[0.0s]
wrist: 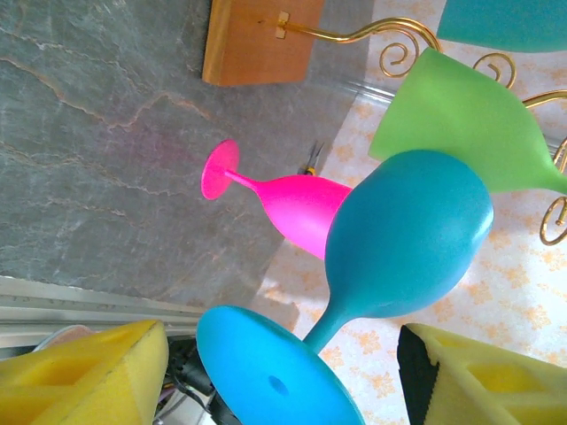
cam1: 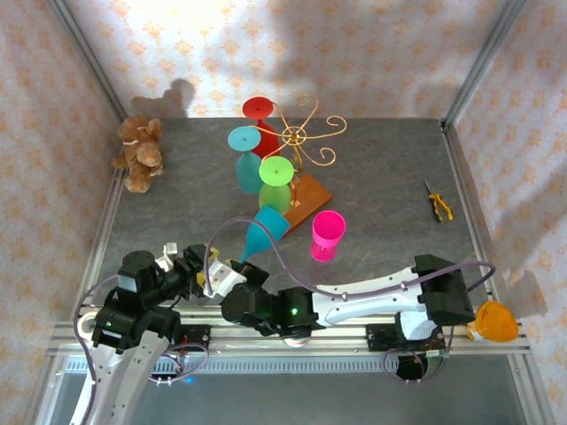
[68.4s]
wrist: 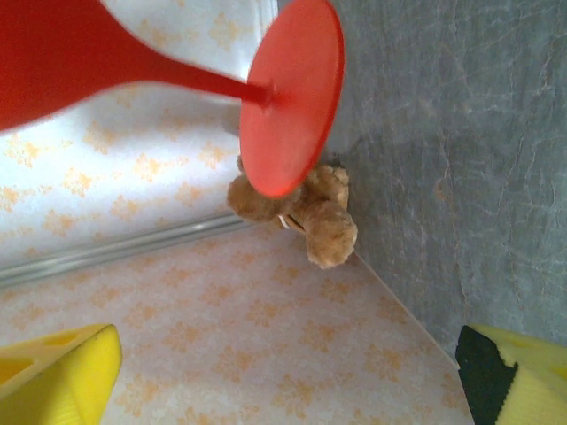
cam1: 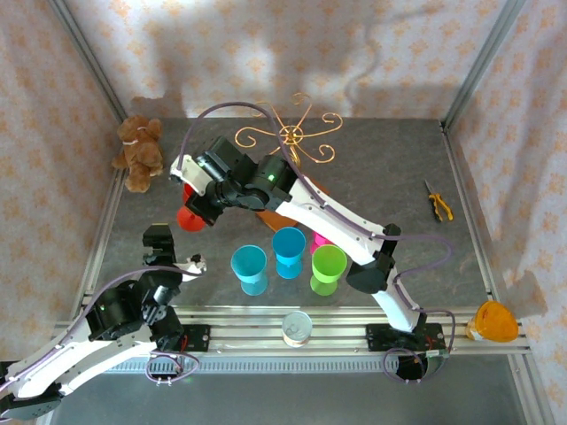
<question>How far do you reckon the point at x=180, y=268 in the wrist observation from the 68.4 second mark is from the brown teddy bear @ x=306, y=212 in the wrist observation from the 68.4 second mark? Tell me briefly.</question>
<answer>Estimated: 12.0 inches.</answer>
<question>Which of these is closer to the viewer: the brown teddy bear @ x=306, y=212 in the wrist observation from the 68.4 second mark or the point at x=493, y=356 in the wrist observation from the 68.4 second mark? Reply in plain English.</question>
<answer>Should be the point at x=493, y=356 in the wrist observation from the 68.4 second mark.</answer>
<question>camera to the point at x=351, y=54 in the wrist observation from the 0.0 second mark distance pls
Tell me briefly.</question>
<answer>About 28.9 inches.</answer>
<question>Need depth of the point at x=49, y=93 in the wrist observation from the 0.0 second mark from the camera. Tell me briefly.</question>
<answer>About 7.6 inches.</answer>
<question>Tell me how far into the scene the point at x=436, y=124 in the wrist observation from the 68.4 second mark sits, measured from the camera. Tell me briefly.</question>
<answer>11.9 inches or so.</answer>
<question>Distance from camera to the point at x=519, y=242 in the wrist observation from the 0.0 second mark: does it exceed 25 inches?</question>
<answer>yes</answer>
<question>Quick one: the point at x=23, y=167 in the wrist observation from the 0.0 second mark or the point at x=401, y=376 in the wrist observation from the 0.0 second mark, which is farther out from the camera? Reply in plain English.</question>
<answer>Probably the point at x=23, y=167 in the wrist observation from the 0.0 second mark.</answer>
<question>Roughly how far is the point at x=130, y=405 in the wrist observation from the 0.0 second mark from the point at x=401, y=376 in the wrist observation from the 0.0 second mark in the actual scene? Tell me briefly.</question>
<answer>2.6 inches or so.</answer>
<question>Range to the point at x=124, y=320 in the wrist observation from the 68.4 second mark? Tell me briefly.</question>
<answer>Maybe 21.7 inches.</answer>
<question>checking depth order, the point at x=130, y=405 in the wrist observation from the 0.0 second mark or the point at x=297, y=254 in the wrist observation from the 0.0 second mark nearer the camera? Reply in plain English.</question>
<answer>The point at x=130, y=405 in the wrist observation from the 0.0 second mark, I think.</answer>
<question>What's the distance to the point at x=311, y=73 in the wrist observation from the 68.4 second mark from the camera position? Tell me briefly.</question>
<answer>5.0 inches.</answer>
